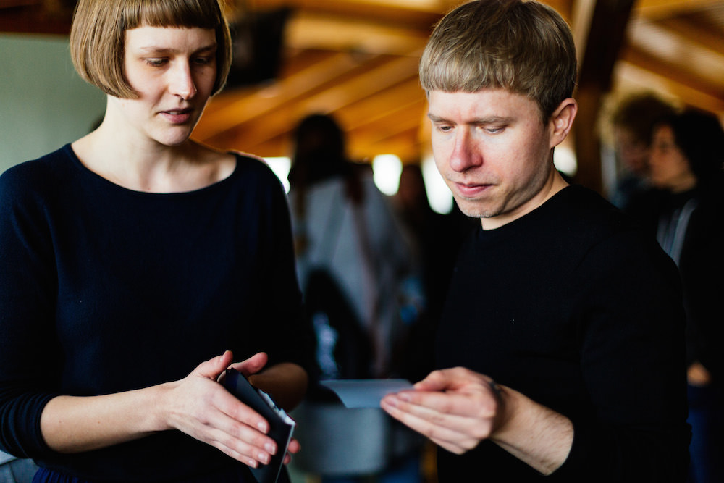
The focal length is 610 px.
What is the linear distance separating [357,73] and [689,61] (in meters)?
4.94

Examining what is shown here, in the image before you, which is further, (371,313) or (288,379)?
(371,313)

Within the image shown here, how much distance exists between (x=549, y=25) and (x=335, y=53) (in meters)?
7.27

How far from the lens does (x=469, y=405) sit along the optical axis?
2.57 feet

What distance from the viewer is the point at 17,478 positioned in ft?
4.00

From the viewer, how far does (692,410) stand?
7.44 feet

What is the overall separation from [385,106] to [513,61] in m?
10.6

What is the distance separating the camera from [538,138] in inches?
39.8

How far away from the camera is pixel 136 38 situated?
3.41ft

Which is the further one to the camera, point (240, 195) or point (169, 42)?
point (240, 195)

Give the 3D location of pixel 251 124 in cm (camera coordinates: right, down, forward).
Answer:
(-188, -199, 1033)

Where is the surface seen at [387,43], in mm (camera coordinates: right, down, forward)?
(292, -2256, 6895)

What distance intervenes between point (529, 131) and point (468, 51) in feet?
0.54

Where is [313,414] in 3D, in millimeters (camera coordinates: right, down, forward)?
(-170, 612, 2145)

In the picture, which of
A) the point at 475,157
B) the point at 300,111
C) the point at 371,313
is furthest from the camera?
the point at 300,111

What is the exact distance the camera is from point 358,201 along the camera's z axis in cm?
232

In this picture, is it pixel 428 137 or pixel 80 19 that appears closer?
pixel 80 19

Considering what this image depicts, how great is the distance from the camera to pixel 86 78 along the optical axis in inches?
42.8

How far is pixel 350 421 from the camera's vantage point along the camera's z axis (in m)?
2.11

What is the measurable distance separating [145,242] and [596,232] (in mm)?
795

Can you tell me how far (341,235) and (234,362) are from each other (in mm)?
1158

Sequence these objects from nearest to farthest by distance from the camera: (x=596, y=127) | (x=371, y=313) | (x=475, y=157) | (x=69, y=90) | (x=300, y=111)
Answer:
(x=475, y=157) < (x=69, y=90) < (x=371, y=313) < (x=596, y=127) < (x=300, y=111)

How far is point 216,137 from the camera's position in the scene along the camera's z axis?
10.2 metres
